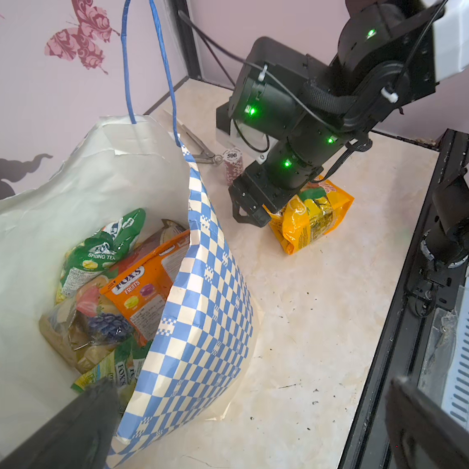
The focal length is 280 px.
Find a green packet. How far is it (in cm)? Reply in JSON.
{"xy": [106, 247], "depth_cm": 37.1}
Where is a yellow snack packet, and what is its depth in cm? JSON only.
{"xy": [313, 212], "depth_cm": 46.3}
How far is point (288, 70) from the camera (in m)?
0.240
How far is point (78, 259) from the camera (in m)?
0.362
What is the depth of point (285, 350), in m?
0.429
